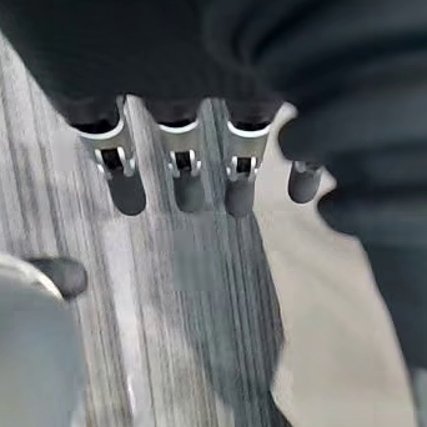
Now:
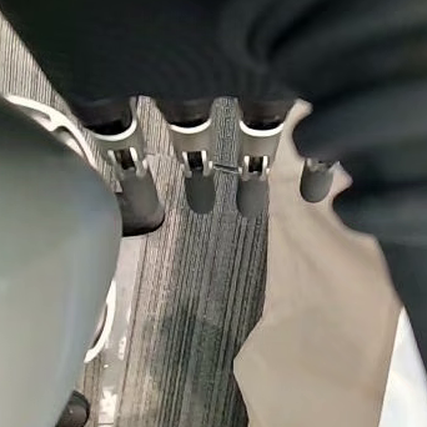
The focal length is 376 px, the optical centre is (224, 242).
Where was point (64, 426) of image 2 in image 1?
out of view
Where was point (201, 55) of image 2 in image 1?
on the gripper
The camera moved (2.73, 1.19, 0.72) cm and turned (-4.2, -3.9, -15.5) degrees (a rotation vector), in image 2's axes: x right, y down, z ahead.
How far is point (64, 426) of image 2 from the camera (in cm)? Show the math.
In image 1: out of view, so can't triangulate
Depth ≈ 59.5 cm
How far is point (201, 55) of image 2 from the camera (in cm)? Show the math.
In image 1: it moves with the camera, so can't triangulate
Depth ≈ 7.0 cm
